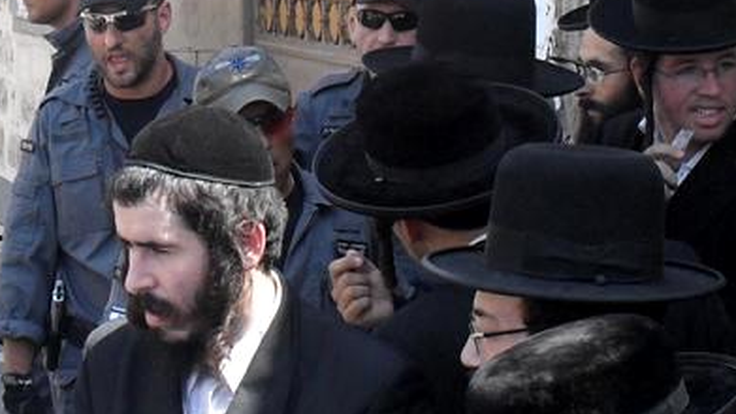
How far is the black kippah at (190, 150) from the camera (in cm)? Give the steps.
Opposite edges: (127, 152), (276, 180)
Real span ≈ 18.0 cm
Span in the image = √((276 - 127)² + (180 - 152)²) = 152 px
Focal length ≈ 2110 px
Distance from the camera = focal length × real span / span in the image = 2110 × 18.0 / 152 = 249.9 cm
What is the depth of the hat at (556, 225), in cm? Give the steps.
Opposite edges: (425, 261), (722, 281)
Real span ≈ 34.4 cm
Span in the image = √((722 - 425)² + (281 - 261)²) = 298 px
Distance from the camera = focal length × real span / span in the image = 2110 × 34.4 / 298 = 243.6 cm
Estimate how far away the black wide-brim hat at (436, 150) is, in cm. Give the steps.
Opposite edges: (327, 139), (551, 139)
Real span ≈ 30.0 cm
Span in the image = 551 - 327 = 224 px
Distance from the camera = focal length × real span / span in the image = 2110 × 30.0 / 224 = 282.6 cm
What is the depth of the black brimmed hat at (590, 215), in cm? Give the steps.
Opposite edges: (425, 260), (722, 281)
Real span ≈ 34.4 cm
Span in the image = √((722 - 425)² + (281 - 260)²) = 298 px
Distance from the camera = focal length × real span / span in the image = 2110 × 34.4 / 298 = 243.6 cm
